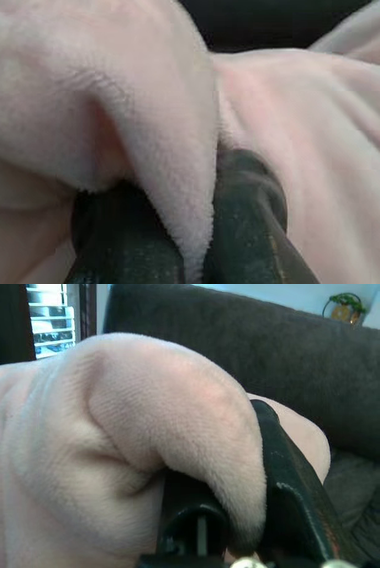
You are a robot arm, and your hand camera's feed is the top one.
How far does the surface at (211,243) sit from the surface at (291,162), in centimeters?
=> About 5.0 centimeters, straight-line.
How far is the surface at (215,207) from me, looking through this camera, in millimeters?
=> The camera is 66 millimeters from the surface at (215,207).
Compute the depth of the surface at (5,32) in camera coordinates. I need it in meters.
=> Around 0.072 meters.
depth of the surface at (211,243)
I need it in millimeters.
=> 64 millimeters or so.
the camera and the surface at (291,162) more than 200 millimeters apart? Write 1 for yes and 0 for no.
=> 0
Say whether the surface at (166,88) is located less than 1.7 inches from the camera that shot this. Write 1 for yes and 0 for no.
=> 0
